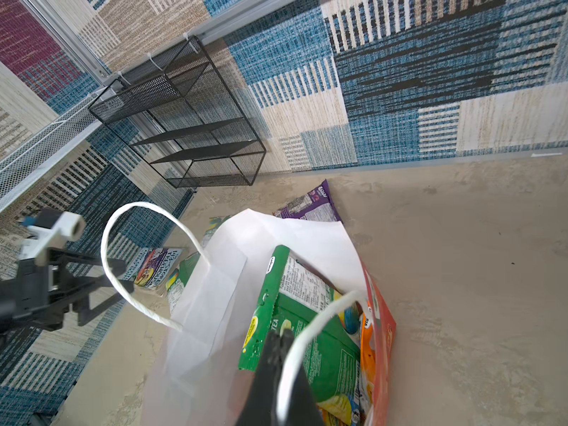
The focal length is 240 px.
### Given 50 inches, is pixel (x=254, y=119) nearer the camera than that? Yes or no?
yes

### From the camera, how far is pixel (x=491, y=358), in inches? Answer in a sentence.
That's 12.4 inches.

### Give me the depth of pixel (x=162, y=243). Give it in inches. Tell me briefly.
About 31.2 inches.

